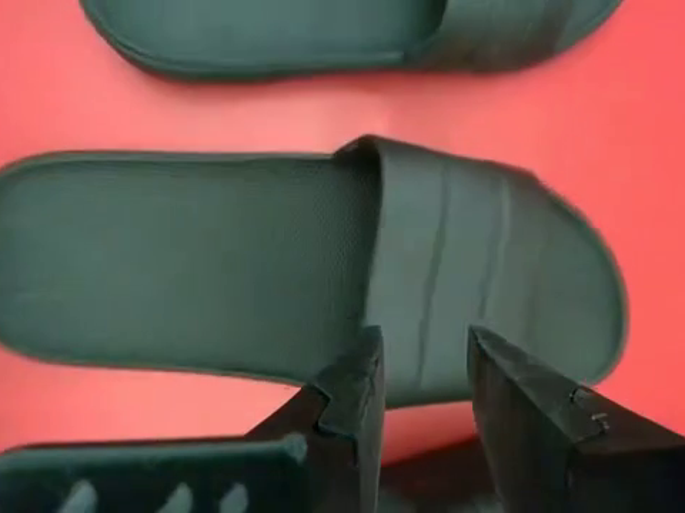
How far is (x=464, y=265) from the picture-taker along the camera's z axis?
0.17 m

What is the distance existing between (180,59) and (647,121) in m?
0.23

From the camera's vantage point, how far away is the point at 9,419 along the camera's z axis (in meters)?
0.20

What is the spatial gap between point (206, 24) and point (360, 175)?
7.8 centimetres

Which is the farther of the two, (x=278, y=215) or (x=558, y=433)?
(x=278, y=215)

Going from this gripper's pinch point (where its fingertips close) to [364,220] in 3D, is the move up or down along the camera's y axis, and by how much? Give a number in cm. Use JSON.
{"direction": "up", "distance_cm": 3.5}

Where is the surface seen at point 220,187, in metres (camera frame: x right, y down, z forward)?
(-0.046, -0.026, 0.182)

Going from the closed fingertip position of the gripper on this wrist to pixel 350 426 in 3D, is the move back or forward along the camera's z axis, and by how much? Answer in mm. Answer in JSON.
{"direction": "back", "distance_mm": 47}

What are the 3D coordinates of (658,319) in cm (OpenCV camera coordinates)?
(17.4, 3.5, 23.7)

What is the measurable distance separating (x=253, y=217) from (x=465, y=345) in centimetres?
9.5

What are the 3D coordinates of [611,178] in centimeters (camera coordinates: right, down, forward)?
(14.0, -4.1, 22.8)

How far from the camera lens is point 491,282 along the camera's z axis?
172 mm

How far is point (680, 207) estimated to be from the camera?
0.23m

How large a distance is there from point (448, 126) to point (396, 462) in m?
0.16

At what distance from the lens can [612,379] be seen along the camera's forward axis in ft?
0.77

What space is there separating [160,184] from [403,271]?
97mm

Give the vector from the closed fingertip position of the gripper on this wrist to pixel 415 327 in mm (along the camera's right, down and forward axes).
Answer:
(6, 5, 55)

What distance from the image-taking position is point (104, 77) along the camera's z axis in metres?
0.20

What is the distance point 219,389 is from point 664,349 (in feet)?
0.77

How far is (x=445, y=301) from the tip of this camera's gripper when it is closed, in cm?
6.1

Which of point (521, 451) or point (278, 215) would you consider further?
point (278, 215)

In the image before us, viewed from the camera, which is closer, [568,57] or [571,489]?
[571,489]

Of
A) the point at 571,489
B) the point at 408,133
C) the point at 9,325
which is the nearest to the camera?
the point at 571,489

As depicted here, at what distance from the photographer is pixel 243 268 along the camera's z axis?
0.18 meters

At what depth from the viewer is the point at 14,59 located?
0.626 feet

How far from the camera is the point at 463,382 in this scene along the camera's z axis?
0.565ft

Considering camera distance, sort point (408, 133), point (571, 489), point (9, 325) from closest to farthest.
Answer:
point (571, 489) → point (9, 325) → point (408, 133)
